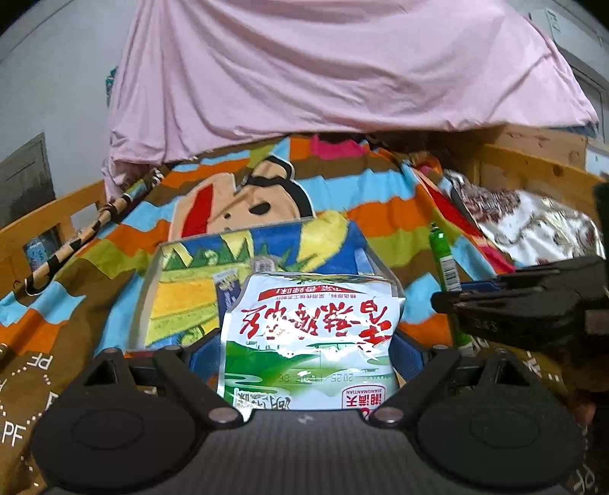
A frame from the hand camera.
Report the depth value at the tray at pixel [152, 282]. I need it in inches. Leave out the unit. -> 16.0
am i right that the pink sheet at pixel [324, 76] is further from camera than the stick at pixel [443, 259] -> yes
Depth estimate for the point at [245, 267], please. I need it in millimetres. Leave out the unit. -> 454
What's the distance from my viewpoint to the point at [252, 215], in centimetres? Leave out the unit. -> 54.1
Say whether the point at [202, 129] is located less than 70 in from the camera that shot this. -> yes
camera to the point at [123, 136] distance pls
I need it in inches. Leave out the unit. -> 26.0
